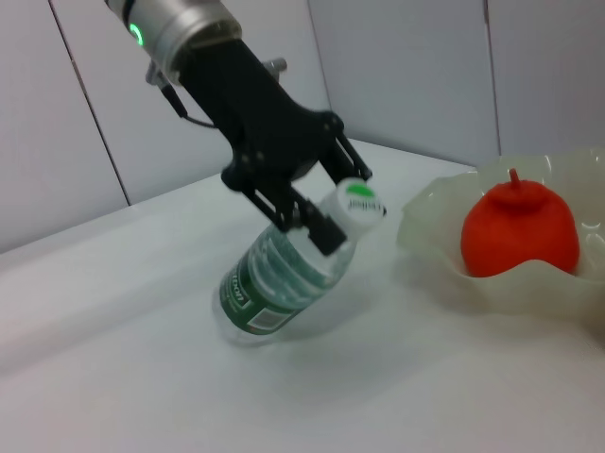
**I need to know: is point (x=144, y=317) over 100 centimetres from the camera? Answer yes or no.**
no

**Need depth of point (x=68, y=32) from the camera. Answer in centimetres. No need to be exact. Just the number.**
77

**Point (x=359, y=358) is how far from the camera in centimetres? No need to be exact. Just the number.**
41

**does point (x=233, y=246) sit further than 30 centimetres away from the lens
Answer yes or no.**
yes

